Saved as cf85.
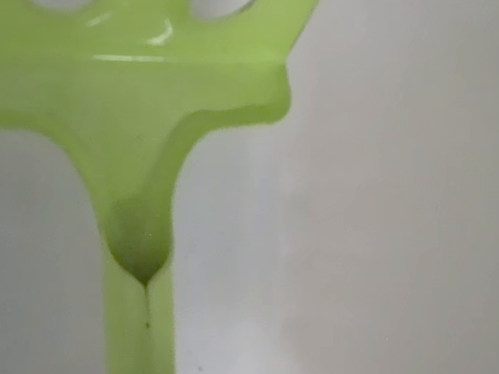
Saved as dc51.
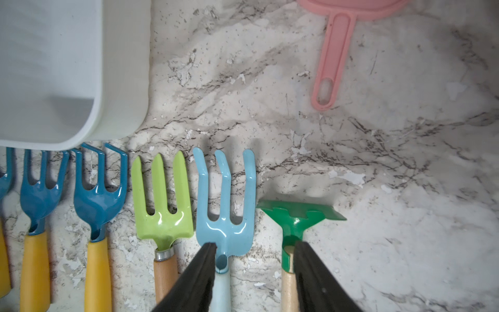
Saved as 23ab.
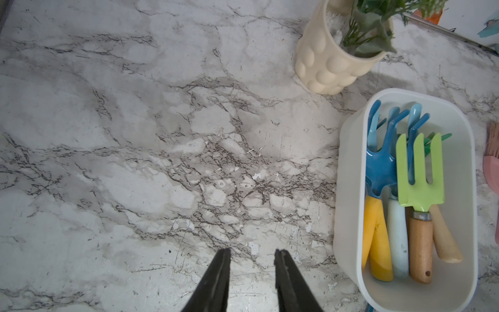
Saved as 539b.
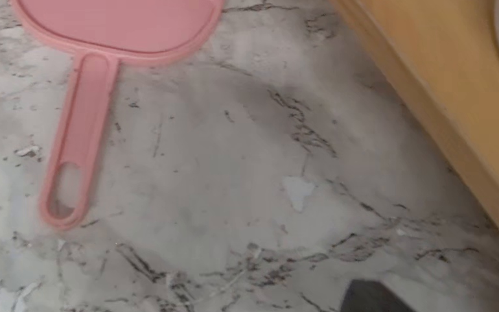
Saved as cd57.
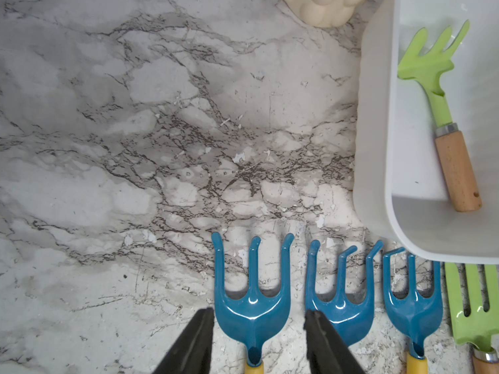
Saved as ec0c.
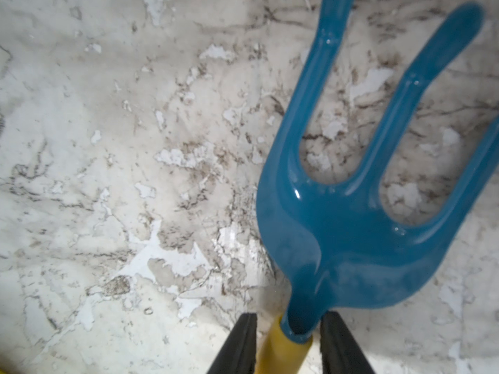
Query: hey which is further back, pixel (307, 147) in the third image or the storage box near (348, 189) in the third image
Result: pixel (307, 147) in the third image
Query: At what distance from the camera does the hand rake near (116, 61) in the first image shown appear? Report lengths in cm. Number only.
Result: 8.7
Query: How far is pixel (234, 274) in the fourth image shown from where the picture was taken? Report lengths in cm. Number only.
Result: 20.6
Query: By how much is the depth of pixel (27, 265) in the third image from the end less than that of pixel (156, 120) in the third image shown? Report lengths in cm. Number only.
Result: 5.3
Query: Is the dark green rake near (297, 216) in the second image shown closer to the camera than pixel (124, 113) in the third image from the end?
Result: yes
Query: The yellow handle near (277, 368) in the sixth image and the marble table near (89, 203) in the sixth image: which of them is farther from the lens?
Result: marble table
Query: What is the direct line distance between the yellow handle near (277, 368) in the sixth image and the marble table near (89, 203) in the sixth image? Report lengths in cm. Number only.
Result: 10.9
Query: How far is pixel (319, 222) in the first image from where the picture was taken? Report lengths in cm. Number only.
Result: 14.4
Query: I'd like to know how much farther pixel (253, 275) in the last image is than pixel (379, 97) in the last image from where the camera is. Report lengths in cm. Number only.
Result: 2.7
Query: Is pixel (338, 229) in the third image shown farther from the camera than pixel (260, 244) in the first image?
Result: yes
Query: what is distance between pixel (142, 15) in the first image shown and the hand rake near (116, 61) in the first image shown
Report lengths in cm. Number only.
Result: 1.0
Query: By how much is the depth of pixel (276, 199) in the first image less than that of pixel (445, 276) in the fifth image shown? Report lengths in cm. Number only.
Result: 9.7
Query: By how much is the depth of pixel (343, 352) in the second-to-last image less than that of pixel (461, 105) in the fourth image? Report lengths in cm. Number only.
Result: 10.1
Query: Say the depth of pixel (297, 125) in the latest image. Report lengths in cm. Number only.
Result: 8.6
